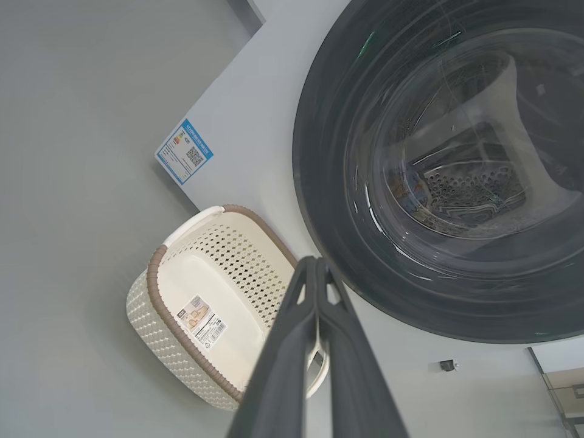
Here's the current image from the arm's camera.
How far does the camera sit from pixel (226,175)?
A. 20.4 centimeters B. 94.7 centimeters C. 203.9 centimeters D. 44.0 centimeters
D
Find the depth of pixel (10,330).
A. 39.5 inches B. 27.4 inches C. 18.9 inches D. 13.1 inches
D
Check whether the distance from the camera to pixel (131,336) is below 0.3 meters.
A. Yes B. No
B
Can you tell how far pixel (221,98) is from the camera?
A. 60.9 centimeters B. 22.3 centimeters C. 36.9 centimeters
C
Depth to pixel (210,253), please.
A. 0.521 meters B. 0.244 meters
A
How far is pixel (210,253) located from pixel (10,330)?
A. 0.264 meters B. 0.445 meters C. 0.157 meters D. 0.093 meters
A
